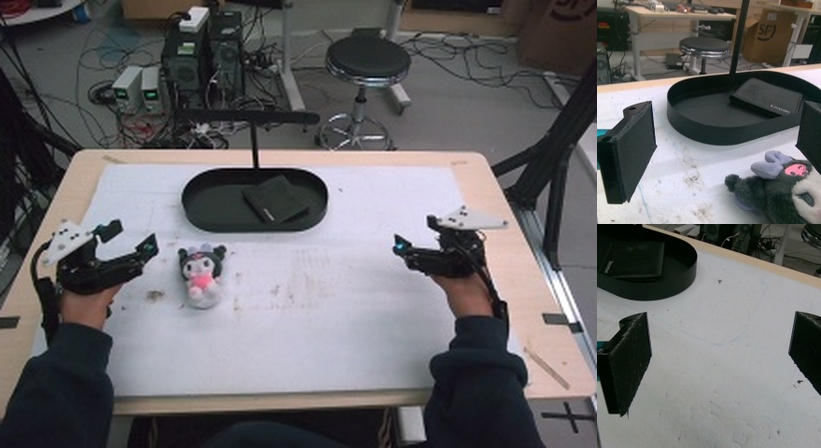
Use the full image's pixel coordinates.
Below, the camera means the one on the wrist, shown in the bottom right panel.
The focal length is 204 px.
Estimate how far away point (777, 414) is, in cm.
18.8
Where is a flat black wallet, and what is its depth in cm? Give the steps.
Position in the image: (632, 259)
Edges: (609, 259), (662, 259)
Size in pixels = 662 − 609 = 53 px
Actual size ≈ 8.6 cm
Distance = focal length × actual size / size in pixels = 204 × 8.6 / 53 = 33.1 cm
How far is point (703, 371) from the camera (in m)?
0.21
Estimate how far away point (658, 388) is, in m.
0.20
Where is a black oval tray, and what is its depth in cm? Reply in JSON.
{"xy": [647, 287], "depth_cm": 26.9}
